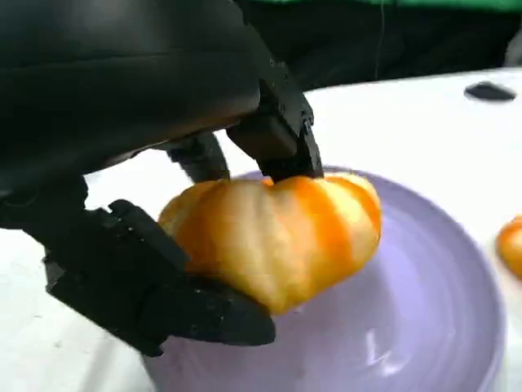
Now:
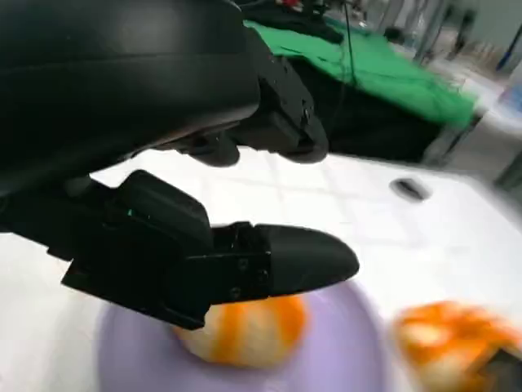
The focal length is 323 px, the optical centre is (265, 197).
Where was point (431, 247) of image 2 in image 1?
out of view
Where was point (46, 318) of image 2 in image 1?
hidden
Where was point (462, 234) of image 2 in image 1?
out of view
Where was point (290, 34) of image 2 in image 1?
out of view
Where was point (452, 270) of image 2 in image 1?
out of view
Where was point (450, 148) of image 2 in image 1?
out of view
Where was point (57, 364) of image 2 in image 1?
[107, 353]
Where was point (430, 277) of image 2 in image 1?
out of view
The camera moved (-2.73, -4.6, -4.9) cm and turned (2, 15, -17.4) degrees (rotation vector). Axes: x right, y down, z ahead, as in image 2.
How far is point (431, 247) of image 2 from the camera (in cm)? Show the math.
Match in image 1: out of view, so can't triangulate
Depth by eye: about 45.4 cm
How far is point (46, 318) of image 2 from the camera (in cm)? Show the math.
Match in image 1: hidden, so can't triangulate
Depth by eye: about 21.2 cm
